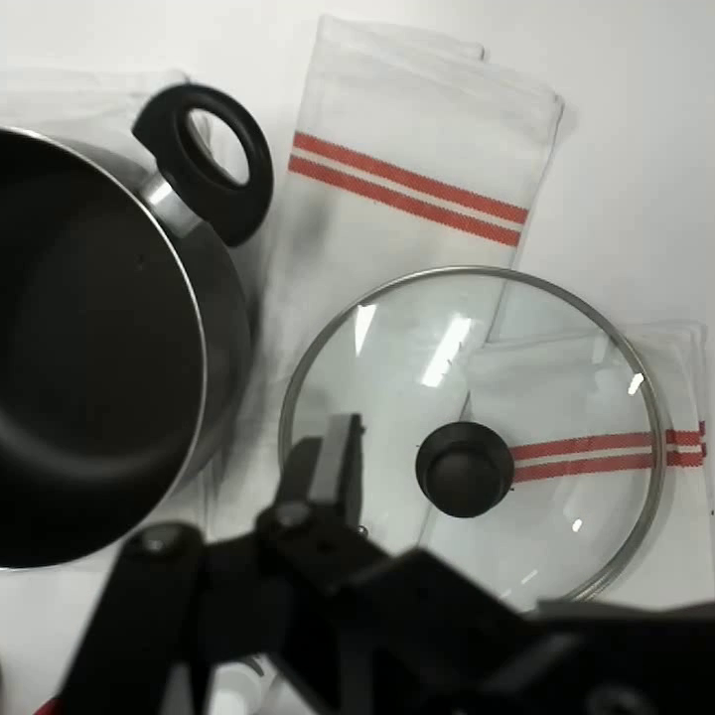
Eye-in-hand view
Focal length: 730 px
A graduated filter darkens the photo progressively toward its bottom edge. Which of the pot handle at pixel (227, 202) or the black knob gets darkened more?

the black knob

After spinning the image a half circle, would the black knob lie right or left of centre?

left

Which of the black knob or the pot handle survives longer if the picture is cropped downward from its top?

the black knob

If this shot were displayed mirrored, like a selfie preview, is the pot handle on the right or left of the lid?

right

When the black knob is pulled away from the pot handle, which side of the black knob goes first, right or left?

right

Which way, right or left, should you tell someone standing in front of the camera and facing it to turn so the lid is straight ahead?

left

